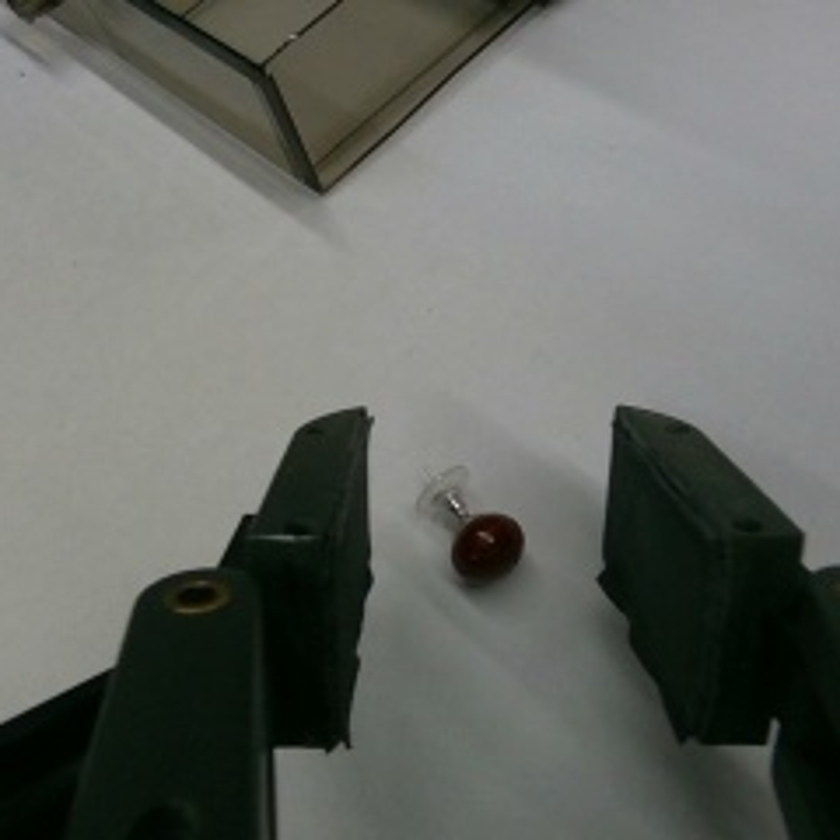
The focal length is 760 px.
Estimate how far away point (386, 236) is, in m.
0.153
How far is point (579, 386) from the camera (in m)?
0.130
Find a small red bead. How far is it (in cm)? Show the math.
Pixel: (491, 537)
Opposite edges: (453, 547), (523, 547)
Apparent size = 523 - 453 = 70 px
Real size ≈ 1.0 cm
Depth = focal length * real size / apparent size = 760 * 1.0 / 70 = 10.9 cm
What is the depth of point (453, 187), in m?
0.157
